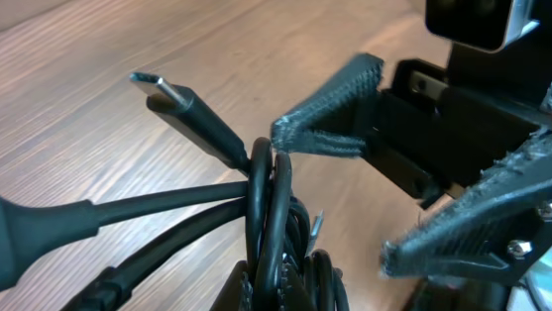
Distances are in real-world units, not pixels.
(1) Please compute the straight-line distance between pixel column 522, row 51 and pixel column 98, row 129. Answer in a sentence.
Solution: The real-world distance between pixel column 522, row 51 and pixel column 98, row 129 is approximately 49.2cm.
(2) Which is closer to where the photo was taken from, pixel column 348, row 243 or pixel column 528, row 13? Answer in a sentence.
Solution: The nearer to the camera, of pixel column 348, row 243 and pixel column 528, row 13, is pixel column 528, row 13.
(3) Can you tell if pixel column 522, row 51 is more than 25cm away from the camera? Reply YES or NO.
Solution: NO
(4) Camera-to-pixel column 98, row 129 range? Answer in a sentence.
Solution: Pixel column 98, row 129 appears at a camera distance of 46.9cm.
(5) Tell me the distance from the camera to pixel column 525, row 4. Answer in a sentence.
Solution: The distance from the camera to pixel column 525, row 4 is 12.5cm.
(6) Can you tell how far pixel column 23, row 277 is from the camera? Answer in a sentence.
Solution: In camera coordinates, pixel column 23, row 277 has a depth of 38.0cm.
